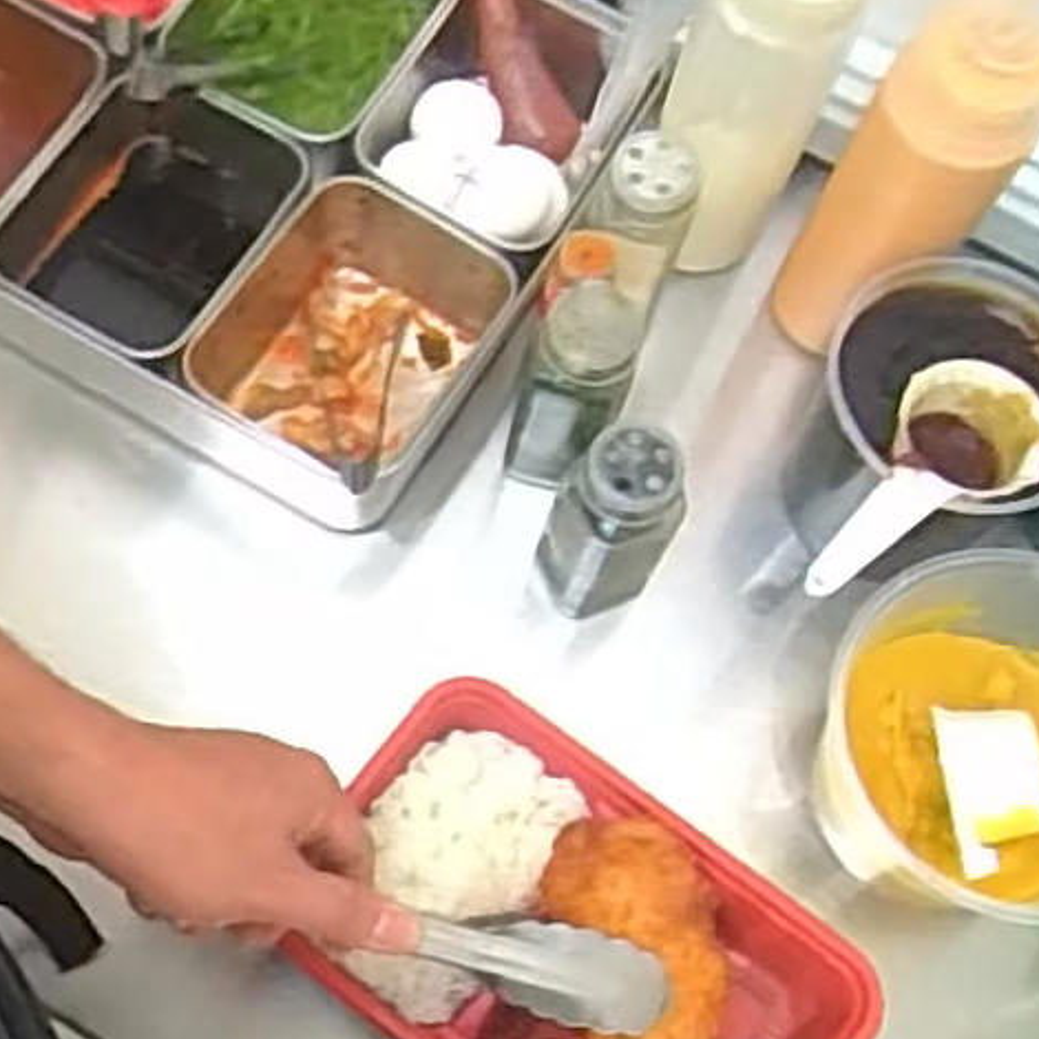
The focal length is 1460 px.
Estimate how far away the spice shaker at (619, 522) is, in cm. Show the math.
Endpoints: (665, 431), (559, 610)
True size ~ 8.6 cm
Size in the image = sqrt((665 - 559)**2 + (610 - 431)**2) = 208 px
Depth = focal length * true size / size in the image = 1460 * 8.6 / 208 = 60.4 cm
